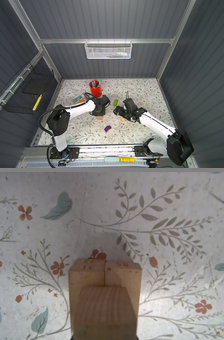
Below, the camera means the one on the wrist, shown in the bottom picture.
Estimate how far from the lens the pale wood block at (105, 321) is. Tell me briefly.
Close to 6.2cm.
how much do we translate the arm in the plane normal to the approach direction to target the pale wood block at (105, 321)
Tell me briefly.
0.1cm to the right and 3.6cm up, roughly.
